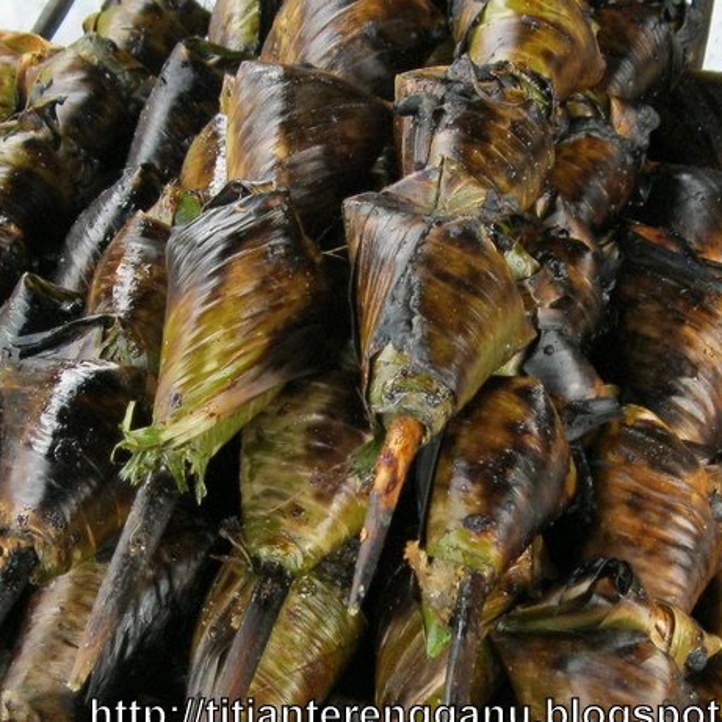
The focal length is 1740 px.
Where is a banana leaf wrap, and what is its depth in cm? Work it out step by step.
Pixel: (231, 329)
Edge pixels: (174, 480), (284, 191)
Span in the image = √((284 - 174)² + (480 - 191)²) = 309 px
Actual span ≈ 9.9 cm
Depth = focal length × actual span / span in the image = 1740 × 9.9 / 309 = 55.7 cm
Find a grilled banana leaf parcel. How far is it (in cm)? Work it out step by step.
Pixel: (678, 345)
Edge pixels: (638, 231), (716, 453)
Span in the image = √((716 - 638)² + (453 - 231)²) = 235 px
Actual span ≈ 9.0 cm
Depth = focal length × actual span / span in the image = 1740 × 9.0 / 235 = 66.6 cm
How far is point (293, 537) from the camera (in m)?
0.54
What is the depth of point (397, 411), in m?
0.51
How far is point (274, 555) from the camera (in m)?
0.54
